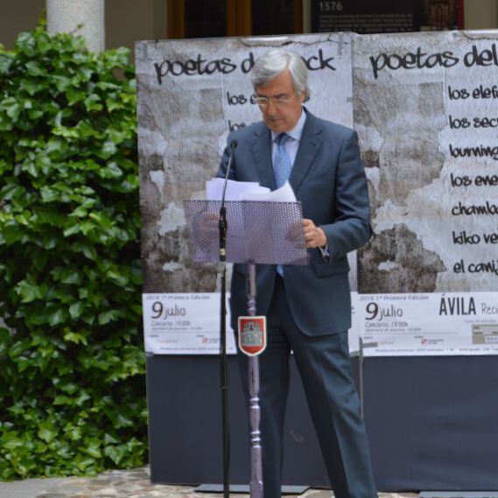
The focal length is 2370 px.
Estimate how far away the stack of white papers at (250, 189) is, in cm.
812.8
